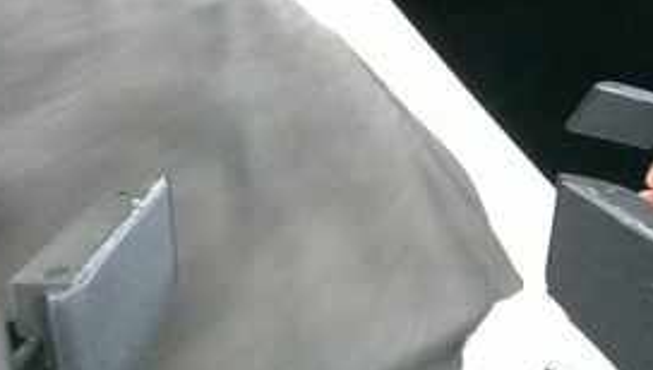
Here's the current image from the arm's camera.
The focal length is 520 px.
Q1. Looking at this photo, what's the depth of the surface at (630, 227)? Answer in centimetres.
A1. about 8.0 cm

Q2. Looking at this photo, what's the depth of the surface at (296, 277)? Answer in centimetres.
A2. about 17.9 cm

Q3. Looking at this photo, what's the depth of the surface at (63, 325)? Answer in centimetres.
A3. about 6.2 cm

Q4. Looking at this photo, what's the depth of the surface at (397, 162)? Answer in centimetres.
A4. about 22.2 cm

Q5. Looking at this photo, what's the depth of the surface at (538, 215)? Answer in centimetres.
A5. about 45.2 cm

